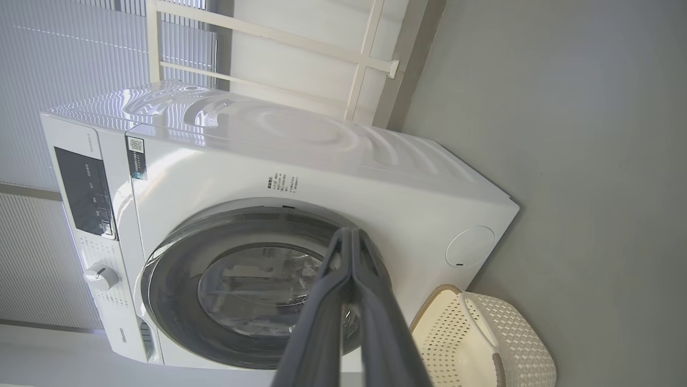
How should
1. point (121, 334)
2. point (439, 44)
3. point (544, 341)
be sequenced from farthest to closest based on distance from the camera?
point (439, 44) → point (121, 334) → point (544, 341)

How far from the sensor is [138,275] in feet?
1.511

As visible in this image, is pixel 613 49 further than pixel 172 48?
No

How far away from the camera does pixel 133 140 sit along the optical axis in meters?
0.346

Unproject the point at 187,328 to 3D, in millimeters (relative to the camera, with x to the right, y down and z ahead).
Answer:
(-305, 271, 506)

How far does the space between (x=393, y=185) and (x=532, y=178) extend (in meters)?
0.293

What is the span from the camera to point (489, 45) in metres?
0.690

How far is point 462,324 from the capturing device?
600mm

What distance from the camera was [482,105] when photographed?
68.1 centimetres

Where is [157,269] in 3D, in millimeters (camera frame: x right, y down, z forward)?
(-301, 130, 421)

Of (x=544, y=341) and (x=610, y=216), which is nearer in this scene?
(x=610, y=216)

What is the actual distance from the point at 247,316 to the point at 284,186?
346 millimetres

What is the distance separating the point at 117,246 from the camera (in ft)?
1.416

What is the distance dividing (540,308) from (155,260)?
653mm

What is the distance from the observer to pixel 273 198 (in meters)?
0.421

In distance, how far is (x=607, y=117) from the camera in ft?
1.265

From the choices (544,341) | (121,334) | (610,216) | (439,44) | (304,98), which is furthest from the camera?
(304,98)

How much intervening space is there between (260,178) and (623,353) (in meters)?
0.556

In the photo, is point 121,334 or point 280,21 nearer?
point 121,334

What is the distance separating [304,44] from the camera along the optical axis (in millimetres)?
1008

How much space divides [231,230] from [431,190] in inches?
13.23

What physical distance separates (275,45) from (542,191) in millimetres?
1002

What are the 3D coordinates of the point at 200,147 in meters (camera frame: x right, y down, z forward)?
(-0.199, -0.059, 0.368)
